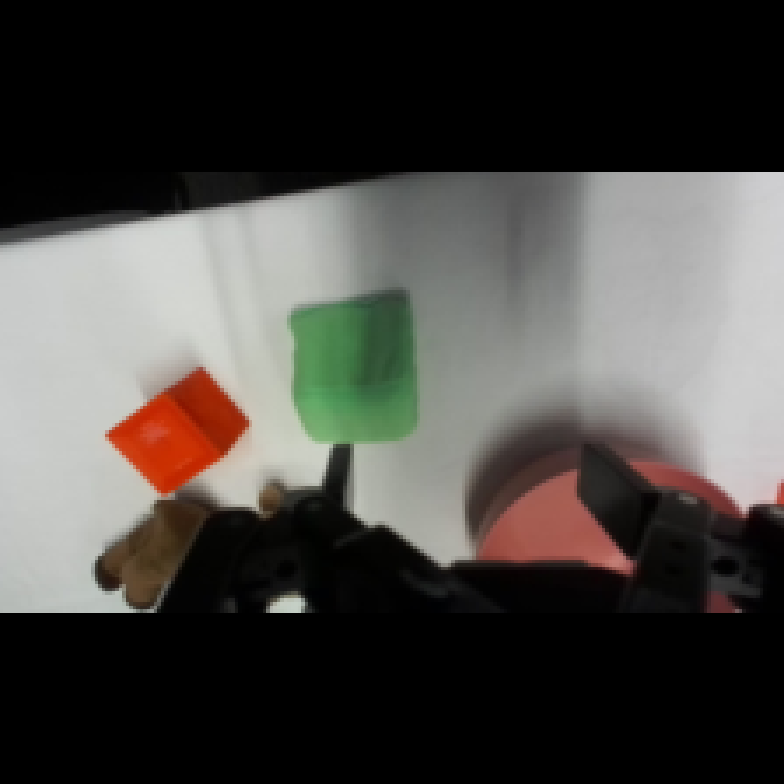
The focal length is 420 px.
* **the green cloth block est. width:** 73 mm
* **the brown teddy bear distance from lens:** 308 mm
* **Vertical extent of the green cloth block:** 47 mm
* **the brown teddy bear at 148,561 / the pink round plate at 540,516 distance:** 294 mm
